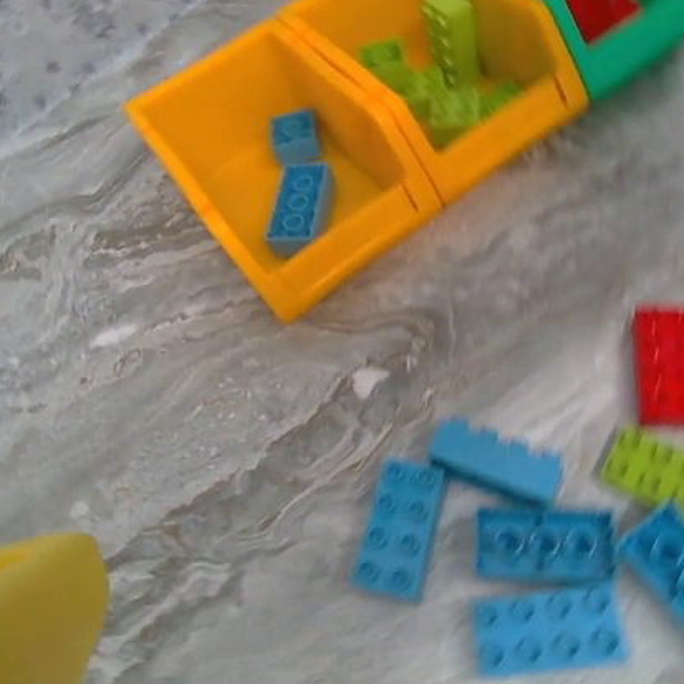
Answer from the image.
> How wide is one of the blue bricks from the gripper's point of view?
about 3.2 cm
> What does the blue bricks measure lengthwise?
about 6.3 cm
